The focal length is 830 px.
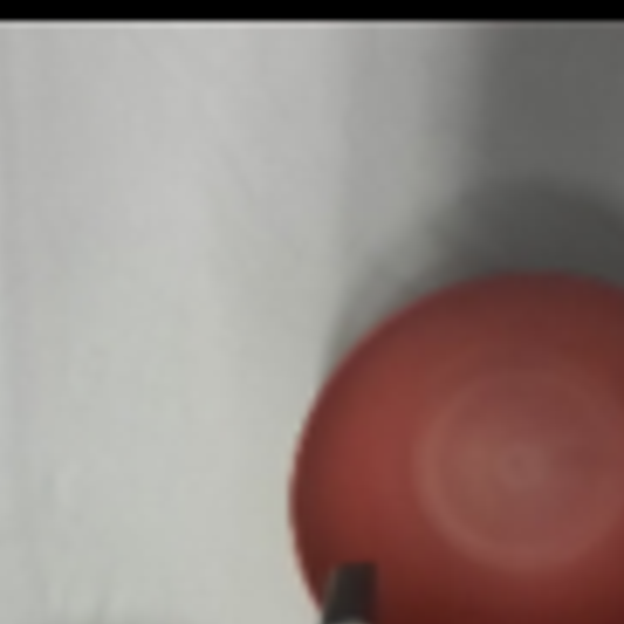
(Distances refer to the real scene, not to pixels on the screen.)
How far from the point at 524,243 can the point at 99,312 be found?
0.589 ft

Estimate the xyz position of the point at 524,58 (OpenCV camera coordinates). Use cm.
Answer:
(8.2, -9.6, 32.9)

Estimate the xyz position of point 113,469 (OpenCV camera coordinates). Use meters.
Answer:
(-0.087, 0.071, 0.378)

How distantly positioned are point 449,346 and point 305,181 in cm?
8.8

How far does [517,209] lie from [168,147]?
141 mm

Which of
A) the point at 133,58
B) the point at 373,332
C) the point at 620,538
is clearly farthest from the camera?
the point at 133,58

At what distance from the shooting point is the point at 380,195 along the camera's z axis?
1.130 ft

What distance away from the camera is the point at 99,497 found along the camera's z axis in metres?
0.381

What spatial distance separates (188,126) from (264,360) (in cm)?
9.6

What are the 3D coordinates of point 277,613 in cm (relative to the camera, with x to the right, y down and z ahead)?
(-1.7, 13.8, 37.1)

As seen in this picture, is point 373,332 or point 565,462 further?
point 565,462

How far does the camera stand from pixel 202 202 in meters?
0.359

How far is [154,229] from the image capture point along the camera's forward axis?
1.193 ft

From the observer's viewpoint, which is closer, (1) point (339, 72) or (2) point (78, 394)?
(1) point (339, 72)

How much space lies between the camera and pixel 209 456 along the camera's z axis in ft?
1.211

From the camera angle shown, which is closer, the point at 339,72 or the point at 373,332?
the point at 373,332

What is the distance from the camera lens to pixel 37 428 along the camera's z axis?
38.3 cm

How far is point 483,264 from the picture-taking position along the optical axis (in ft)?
1.111

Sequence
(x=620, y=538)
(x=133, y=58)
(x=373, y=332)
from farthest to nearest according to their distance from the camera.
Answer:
(x=133, y=58) → (x=620, y=538) → (x=373, y=332)

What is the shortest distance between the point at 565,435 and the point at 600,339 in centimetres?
4.7

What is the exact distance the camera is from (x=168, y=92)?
35.7 centimetres

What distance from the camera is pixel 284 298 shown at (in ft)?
1.167

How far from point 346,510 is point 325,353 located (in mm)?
69
